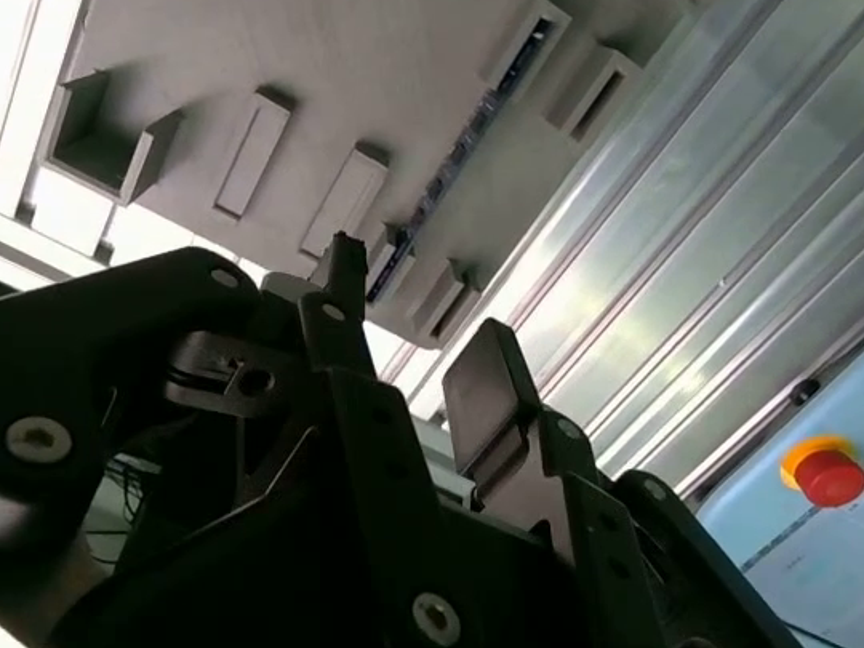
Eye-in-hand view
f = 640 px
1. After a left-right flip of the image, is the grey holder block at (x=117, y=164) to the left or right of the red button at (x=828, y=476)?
right
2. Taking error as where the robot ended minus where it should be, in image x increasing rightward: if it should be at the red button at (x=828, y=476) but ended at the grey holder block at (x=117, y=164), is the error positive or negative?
negative
